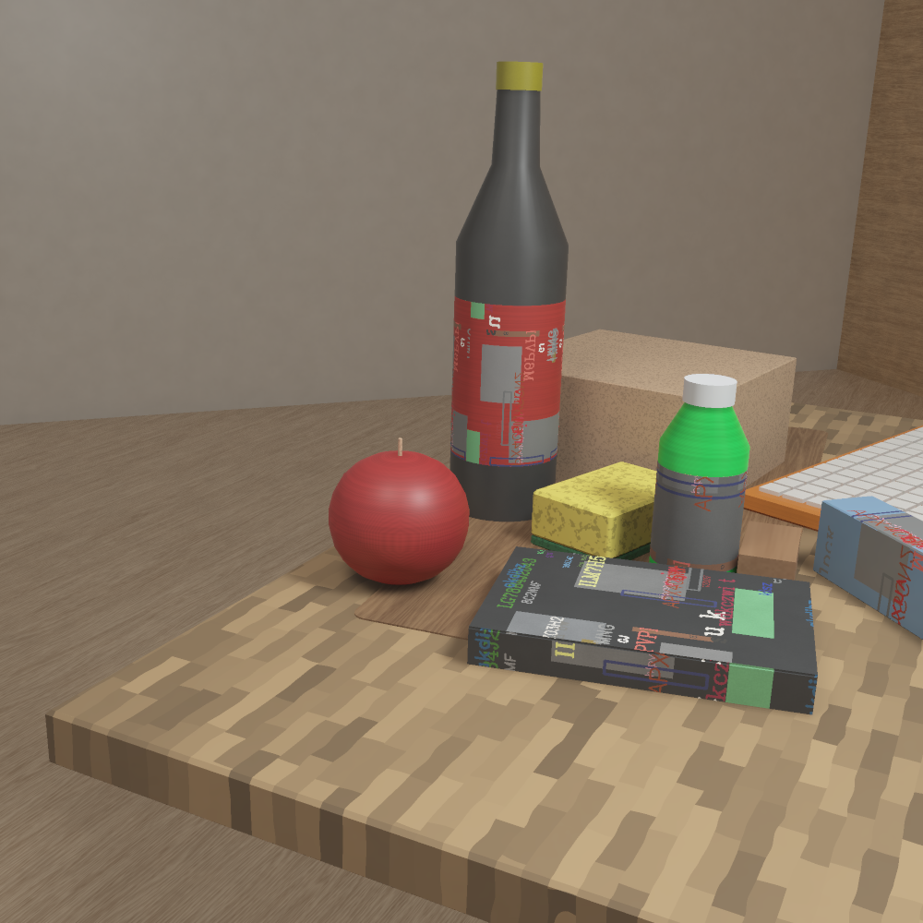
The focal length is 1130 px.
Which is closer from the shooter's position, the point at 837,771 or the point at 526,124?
the point at 837,771

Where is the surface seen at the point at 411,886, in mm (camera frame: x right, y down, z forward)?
(-20, 169, 451)

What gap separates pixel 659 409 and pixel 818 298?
173.49 inches

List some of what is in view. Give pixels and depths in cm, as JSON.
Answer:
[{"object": "bottle", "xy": [701, 479], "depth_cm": 64.8}, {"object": "book", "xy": [651, 629], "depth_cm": 57.9}]

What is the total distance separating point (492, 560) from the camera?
0.715m

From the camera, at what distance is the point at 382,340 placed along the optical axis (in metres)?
4.227

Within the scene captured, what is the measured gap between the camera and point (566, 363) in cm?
86.6

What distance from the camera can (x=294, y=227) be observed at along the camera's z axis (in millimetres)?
3985

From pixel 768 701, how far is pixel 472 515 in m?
0.292

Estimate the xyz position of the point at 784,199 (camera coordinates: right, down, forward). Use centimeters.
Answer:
(133.8, -108.6, 470.3)

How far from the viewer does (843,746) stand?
1.697 feet

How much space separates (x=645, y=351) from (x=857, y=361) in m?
4.326

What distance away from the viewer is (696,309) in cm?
469.8

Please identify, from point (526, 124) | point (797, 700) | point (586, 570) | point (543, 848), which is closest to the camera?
point (543, 848)

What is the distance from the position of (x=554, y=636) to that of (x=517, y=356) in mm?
240

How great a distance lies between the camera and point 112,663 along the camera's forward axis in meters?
2.227

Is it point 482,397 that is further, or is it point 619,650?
point 482,397

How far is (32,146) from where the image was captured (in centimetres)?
360.3
